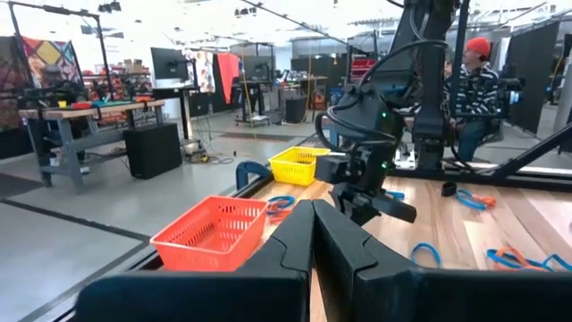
To aim the arm at the orange basket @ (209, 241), jog it 13.5 centimeters to the left and 21.6 centimeters down.
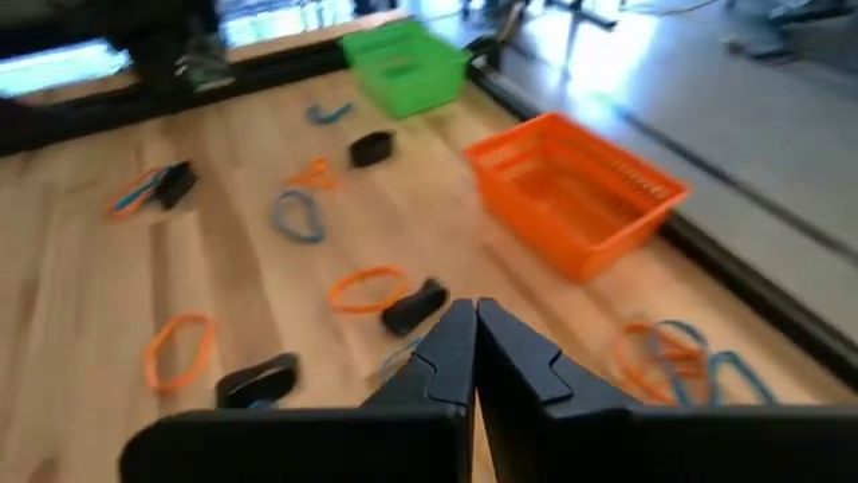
To aim the arm at the green basket @ (406, 85), jog it 4.6 centimeters to the left and 4.9 centimeters up.
